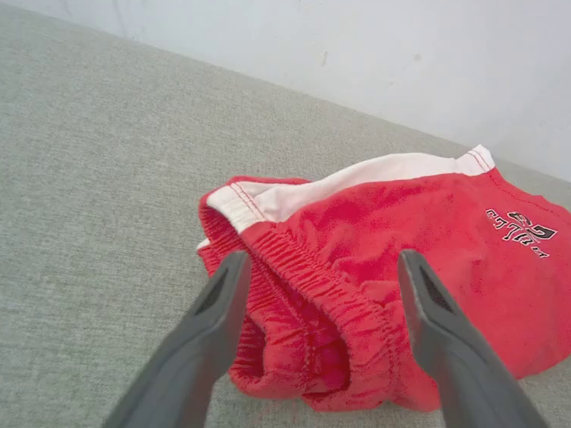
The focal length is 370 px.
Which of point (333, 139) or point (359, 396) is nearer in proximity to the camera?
point (359, 396)

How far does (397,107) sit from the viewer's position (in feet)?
1.890

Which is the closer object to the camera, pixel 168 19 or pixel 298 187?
pixel 298 187

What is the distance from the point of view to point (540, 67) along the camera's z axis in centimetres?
52.2

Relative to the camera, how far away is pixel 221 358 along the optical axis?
8.4 centimetres

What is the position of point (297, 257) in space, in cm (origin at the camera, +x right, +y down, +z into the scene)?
(0.5, 1.7, 15.1)

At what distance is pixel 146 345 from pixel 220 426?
4.4 centimetres

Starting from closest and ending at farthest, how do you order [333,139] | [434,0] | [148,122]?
[148,122] < [333,139] < [434,0]

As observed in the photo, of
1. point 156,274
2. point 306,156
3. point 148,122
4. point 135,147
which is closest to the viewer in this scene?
point 156,274

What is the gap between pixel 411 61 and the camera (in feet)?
1.730

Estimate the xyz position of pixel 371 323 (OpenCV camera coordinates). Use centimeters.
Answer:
(2.9, 3.8, 12.5)

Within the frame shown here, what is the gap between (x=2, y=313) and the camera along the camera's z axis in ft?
0.502

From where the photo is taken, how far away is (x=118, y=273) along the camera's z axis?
0.577 ft

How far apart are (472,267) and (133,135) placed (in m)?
0.225

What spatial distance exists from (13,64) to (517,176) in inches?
18.95

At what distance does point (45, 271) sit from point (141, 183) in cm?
6.7

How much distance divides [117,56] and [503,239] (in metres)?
0.333

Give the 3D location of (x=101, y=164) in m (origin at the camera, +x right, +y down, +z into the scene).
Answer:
(-0.100, -0.027, 0.220)

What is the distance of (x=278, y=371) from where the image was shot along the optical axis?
0.417 feet

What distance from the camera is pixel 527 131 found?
1.961 feet

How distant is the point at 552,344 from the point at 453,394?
0.641 ft

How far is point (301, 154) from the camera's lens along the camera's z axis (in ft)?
0.934

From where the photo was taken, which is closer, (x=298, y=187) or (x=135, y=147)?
(x=298, y=187)
